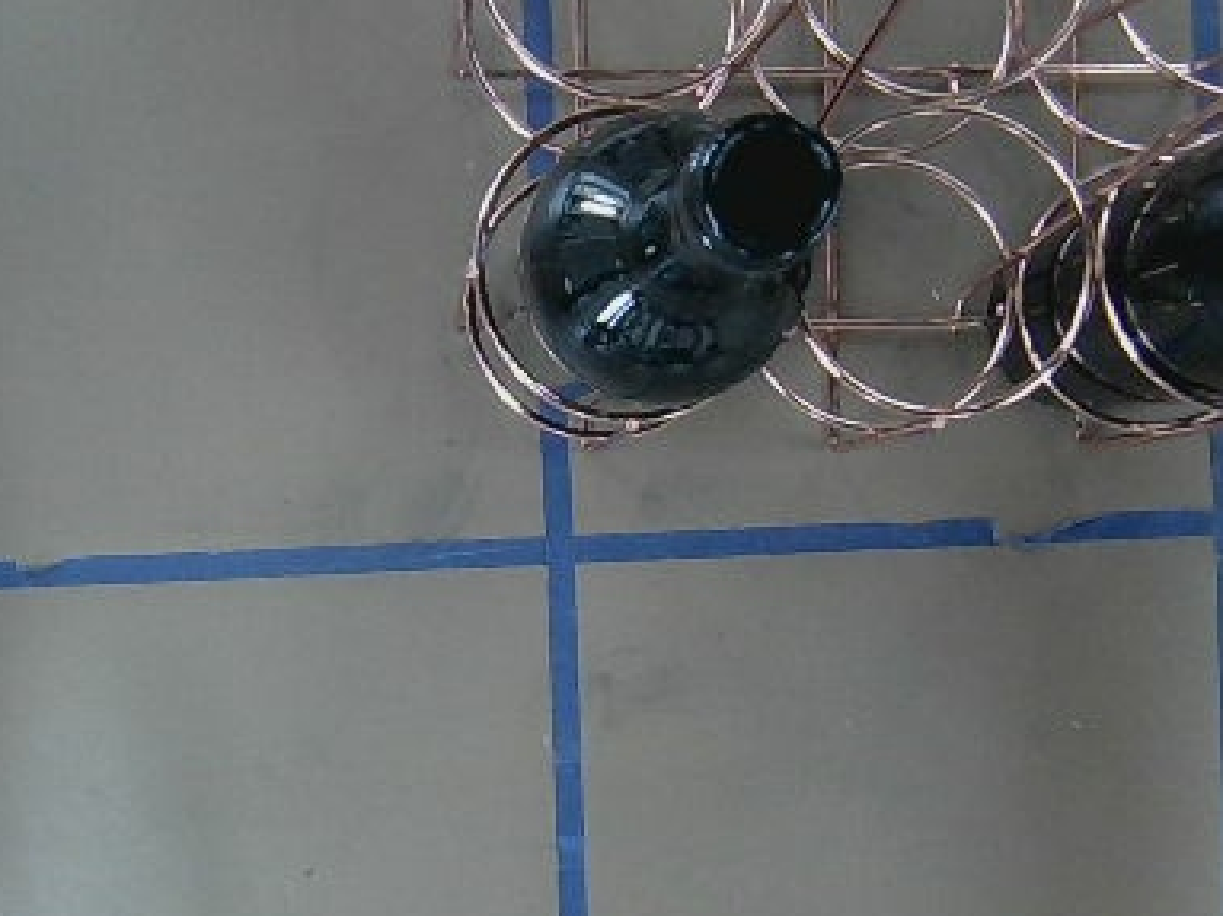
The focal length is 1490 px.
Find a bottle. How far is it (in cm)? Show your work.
Location: (662, 279)
Edges: (680, 113), (680, 400)
Span in the image = 400 - 113 = 287 px
Physical span ≈ 6.8 cm
Depth = focal length · physical span / span in the image = 1490 · 6.8 / 287 = 35.3 cm
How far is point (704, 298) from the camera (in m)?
0.339
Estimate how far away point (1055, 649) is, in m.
0.528
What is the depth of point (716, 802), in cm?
52.7
